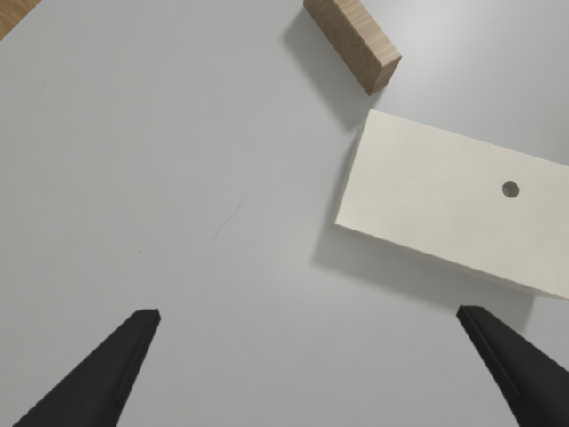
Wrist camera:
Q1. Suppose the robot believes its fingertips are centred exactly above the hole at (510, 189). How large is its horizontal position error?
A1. ~13.5 cm

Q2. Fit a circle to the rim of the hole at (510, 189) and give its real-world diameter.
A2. ~1.0 cm

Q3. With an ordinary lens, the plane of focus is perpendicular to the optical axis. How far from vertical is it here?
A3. ~80 deg

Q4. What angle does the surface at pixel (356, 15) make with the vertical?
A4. ~90 deg

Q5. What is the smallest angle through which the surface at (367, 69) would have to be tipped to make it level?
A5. ~90 deg

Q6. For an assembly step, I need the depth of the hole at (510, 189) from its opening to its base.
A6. ~0.9 cm

